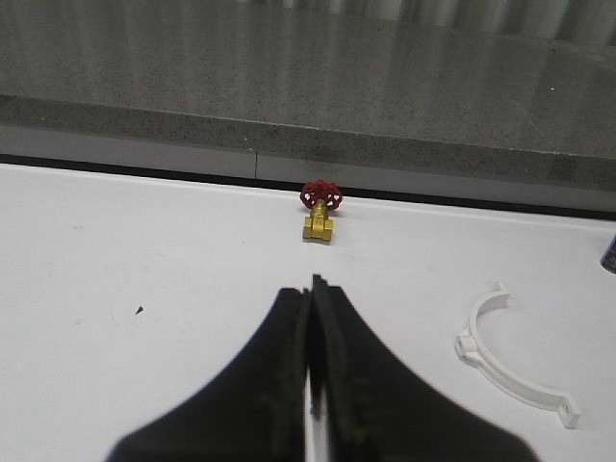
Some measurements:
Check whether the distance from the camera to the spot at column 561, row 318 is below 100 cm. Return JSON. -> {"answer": true}
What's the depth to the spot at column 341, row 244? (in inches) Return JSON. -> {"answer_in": 21.9}
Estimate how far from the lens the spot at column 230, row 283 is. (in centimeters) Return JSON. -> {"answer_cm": 48.7}
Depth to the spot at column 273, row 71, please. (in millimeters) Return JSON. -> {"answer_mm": 745}
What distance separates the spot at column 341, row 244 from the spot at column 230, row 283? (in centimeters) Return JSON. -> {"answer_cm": 14.2}
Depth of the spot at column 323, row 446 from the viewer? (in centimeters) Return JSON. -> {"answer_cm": 8.8}
